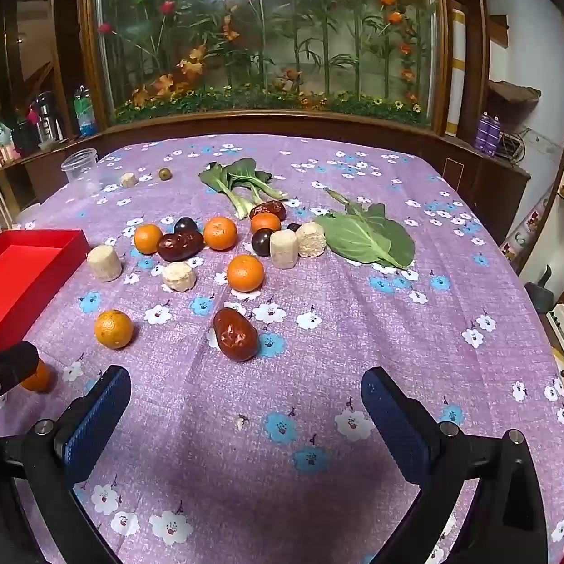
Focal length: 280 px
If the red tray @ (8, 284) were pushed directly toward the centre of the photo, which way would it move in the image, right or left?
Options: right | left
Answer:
right
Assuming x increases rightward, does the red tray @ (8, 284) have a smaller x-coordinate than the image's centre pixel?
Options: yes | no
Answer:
yes
